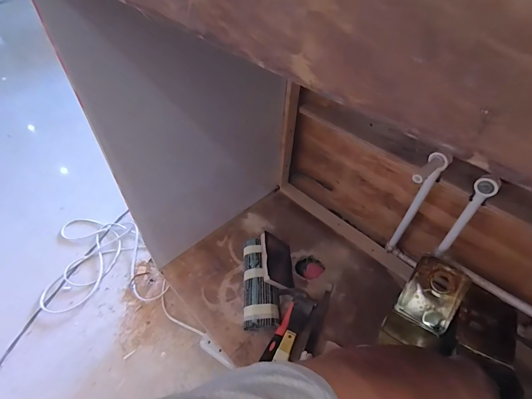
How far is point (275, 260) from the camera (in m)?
0.814
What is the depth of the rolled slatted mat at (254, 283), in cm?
80.5
